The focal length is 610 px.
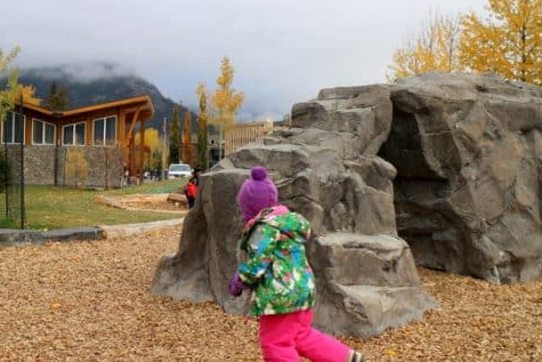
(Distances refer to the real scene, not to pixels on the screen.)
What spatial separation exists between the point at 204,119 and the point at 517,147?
3385 centimetres

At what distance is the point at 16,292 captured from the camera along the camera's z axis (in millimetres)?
7653

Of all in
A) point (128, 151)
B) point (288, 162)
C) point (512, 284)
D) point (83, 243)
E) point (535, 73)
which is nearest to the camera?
point (288, 162)

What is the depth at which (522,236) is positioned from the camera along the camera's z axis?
914 centimetres

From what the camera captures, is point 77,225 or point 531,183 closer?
point 531,183

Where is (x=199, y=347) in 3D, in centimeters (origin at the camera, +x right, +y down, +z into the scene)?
(-68, 157, 573)

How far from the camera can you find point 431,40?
2805 cm

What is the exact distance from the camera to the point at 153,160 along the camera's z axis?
7039 cm

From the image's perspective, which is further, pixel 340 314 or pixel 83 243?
pixel 83 243

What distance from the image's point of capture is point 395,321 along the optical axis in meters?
6.42

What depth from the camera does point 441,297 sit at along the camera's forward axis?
7.91m

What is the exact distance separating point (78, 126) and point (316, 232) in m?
31.3

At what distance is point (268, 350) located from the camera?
4.42 meters

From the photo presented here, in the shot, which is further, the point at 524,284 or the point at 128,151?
the point at 128,151

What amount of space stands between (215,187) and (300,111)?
7.52 feet

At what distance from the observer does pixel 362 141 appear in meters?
8.00

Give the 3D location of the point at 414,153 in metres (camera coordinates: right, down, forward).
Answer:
(2.09, -0.40, 9.00)

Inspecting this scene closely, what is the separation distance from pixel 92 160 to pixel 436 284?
2563 cm

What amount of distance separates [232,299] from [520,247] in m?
4.66

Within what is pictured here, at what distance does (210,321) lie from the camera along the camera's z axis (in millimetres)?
6543

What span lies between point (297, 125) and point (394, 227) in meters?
2.09

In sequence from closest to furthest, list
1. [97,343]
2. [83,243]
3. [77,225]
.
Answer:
[97,343], [83,243], [77,225]

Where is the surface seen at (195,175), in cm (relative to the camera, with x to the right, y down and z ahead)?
(-222, -17, 1791)
